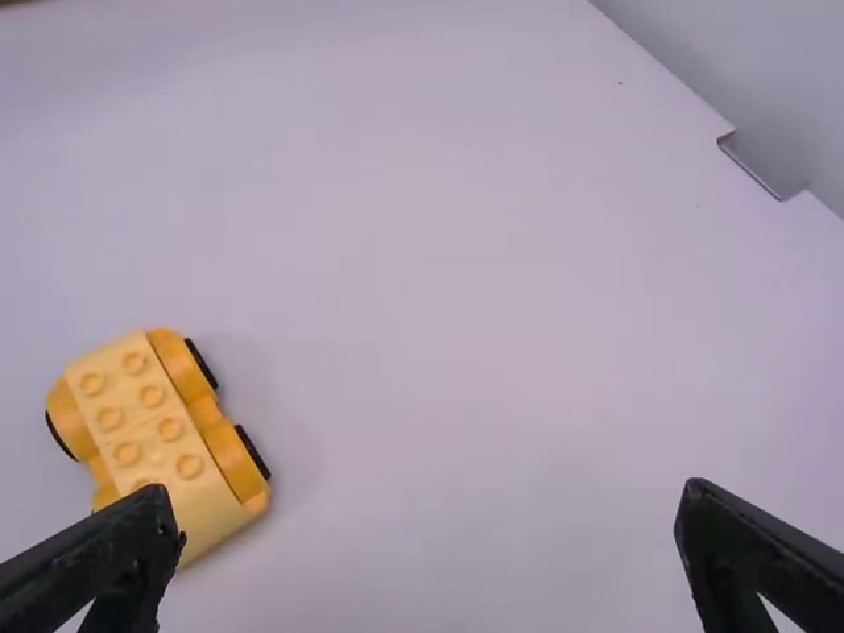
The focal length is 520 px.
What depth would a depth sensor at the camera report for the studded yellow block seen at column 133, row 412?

0.19 m

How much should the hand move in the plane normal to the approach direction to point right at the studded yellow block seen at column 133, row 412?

0.11 m to the left, 0.04 m down

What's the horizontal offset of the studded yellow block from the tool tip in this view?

0.11 m to the left

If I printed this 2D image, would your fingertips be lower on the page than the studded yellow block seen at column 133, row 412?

yes

